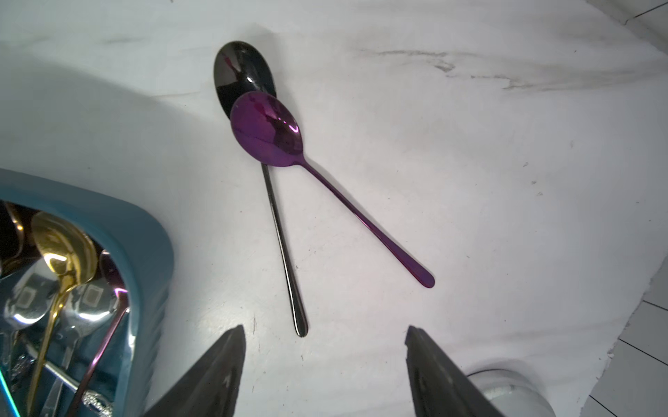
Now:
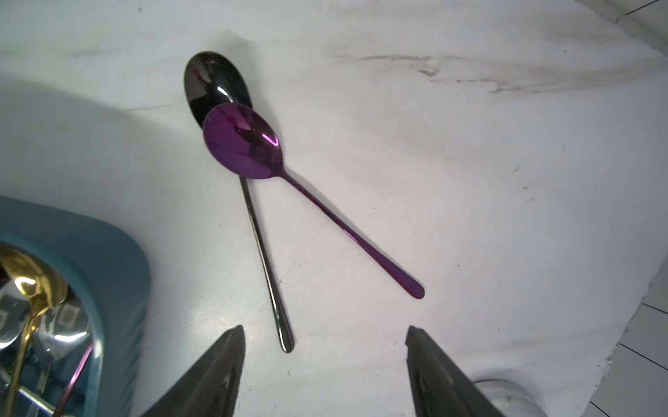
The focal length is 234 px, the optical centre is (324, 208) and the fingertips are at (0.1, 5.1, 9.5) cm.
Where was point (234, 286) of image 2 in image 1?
[252, 270]
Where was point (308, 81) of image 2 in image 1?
[329, 73]
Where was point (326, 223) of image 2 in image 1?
[342, 211]
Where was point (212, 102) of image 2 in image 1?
[241, 90]
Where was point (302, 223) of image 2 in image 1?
[319, 211]
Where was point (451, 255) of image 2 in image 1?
[460, 246]
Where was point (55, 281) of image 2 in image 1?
[84, 259]
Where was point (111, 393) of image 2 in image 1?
[137, 371]
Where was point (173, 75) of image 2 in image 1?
[202, 64]
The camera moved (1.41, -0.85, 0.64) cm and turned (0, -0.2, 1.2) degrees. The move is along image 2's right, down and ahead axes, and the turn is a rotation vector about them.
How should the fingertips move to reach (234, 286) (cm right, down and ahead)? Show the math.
Match in image 1: (252, 270)
Lens distortion: small
Without the rotation = (252, 270) rotated by (0, 0.2, -1.2) degrees = (254, 271)
Parallax in x = 254 - 234 = 20 px
Pixels from centre = 254 - 324 = -70 px
Depth = (focal length × move right - pixels from centre × move ahead) / parallax = (234 × 1.41 - (-70) × 0.64) / 20 = (329.94 - (-44.8)) / 20 = 374.74 / 20 = 18.7 cm
Right of the camera ≈ -7.2 cm
Down from the camera ≈ 5.9 cm
From the fingertips = (right, down, depth) - fingertips = (-7.2, 5.9, 18.7) - (0.1, 5.1, 9.5) = (-7.3, 0.8, 9.2) cm
If I closed now, would that point be between the fingertips? no
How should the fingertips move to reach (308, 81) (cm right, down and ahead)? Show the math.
Match in image 1: (329, 73)
Lens distortion: small
Without the rotation = (329, 73) rotated by (0, 0.2, -1.2) degrees = (327, 73)
Parallax in x = 327 - 308 = 19 px
Pixels from centre = 327 - 324 = 3 px
Depth = (focal length × move right - pixels from centre × move ahead) / parallax = (234 × 1.41 - 3 × 0.64) / 19 = (329.94 - 1.92) / 19 = 328.02 / 19 = 17.3 cm
Right of the camera ≈ -1.2 cm
Down from the camera ≈ -8.8 cm
From the fingertips = (right, down, depth) - fingertips = (-1.2, -8.8, 17.3) - (0.1, 5.1, 9.5) = (-1.3, -13.9, 7.8) cm
If I closed now, would that point be between the fingertips? no
